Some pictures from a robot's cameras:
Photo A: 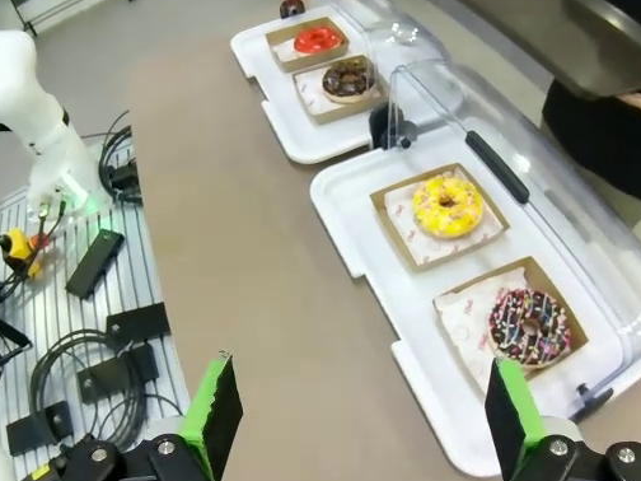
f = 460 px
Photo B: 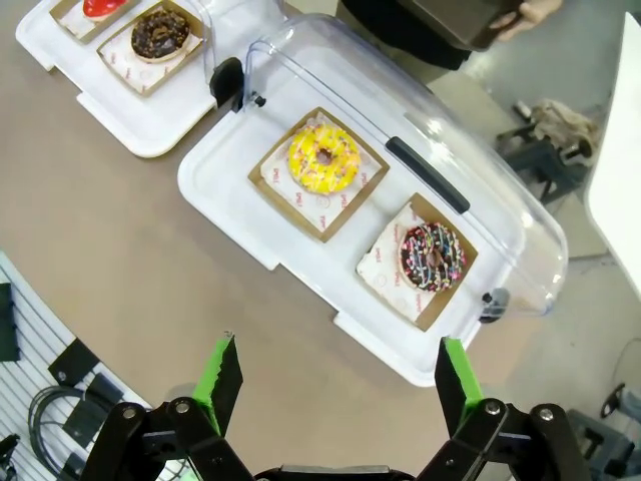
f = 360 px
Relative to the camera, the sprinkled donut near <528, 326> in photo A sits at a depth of 48cm.
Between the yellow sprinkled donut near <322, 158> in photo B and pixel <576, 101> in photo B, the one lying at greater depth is pixel <576, 101> in photo B.
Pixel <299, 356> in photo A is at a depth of 53cm.
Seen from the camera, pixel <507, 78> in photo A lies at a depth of 199cm.
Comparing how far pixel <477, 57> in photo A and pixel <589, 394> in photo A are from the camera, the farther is pixel <477, 57> in photo A.
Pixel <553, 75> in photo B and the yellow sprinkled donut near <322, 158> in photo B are 211cm apart.
